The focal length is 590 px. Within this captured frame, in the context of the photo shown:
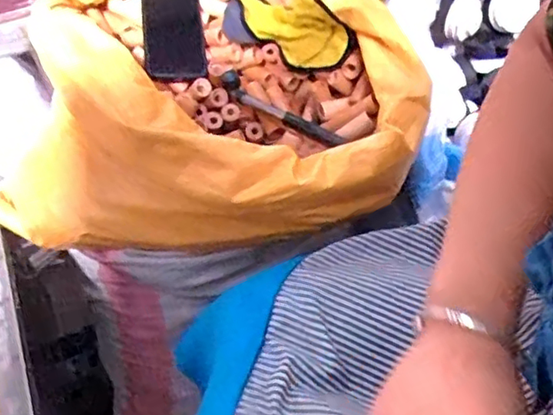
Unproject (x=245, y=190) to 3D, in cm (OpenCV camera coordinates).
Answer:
(-3.1, -1.7, 58.6)

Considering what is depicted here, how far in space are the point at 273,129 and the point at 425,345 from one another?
0.380 m

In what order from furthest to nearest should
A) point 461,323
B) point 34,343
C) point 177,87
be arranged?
point 34,343
point 177,87
point 461,323

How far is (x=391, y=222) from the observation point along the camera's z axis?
2.564ft

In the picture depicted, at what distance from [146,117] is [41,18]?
165mm

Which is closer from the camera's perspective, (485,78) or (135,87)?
(135,87)

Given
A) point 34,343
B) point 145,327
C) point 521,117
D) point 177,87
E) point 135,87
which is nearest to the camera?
point 521,117

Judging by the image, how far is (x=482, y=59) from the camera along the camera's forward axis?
90.3 cm

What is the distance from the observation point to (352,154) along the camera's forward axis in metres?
0.578

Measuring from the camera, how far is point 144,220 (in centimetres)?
67.0

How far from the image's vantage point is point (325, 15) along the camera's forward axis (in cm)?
69.0

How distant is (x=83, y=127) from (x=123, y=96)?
0.216 feet

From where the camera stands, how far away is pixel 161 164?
0.596 meters

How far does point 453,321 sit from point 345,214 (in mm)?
258

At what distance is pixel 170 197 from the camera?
62.8cm

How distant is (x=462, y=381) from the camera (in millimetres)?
350

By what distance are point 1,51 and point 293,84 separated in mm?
412

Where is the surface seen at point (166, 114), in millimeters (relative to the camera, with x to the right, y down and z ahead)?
(-114, -97, 603)

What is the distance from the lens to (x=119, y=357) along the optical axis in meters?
0.866

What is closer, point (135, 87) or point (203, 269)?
point (135, 87)

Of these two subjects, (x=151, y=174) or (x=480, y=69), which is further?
(x=480, y=69)

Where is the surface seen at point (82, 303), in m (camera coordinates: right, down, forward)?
(-0.353, 0.174, 1.069)

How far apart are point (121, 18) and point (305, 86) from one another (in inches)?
10.71
